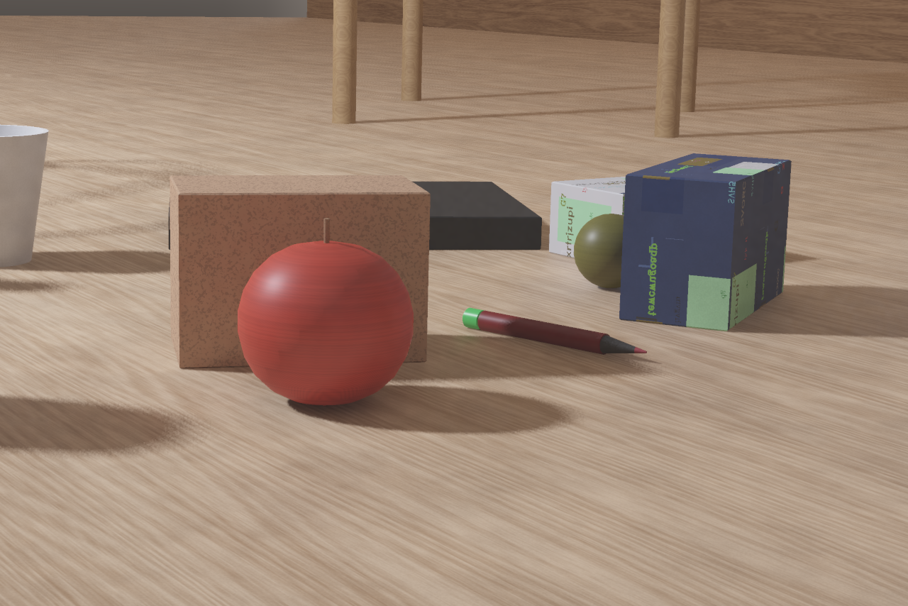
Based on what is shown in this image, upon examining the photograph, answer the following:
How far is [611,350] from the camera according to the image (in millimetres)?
815

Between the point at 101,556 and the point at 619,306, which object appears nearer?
the point at 101,556

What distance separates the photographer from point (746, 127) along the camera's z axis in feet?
6.824

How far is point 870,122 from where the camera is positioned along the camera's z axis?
2.199m

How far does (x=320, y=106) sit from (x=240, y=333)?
1.558 metres

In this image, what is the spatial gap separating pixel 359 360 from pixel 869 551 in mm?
227

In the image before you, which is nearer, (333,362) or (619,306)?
(333,362)

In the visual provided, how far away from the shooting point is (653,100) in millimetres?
2485

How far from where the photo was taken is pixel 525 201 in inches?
53.46

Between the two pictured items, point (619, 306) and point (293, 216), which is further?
point (619, 306)

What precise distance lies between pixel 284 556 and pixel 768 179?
48.4 centimetres

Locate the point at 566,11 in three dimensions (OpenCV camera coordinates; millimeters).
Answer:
(318, -824, 4788)

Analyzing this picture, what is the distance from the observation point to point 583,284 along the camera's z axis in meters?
1.004

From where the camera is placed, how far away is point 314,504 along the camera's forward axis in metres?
0.582

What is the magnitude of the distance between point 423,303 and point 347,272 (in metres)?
0.108

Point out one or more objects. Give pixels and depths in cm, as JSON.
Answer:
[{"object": "pen", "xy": [546, 332], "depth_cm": 83.7}, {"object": "ball", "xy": [601, 250], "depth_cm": 97.2}]

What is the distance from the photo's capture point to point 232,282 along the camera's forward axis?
76.8 centimetres

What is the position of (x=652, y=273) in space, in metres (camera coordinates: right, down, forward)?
(0.105, -0.016, 0.892)
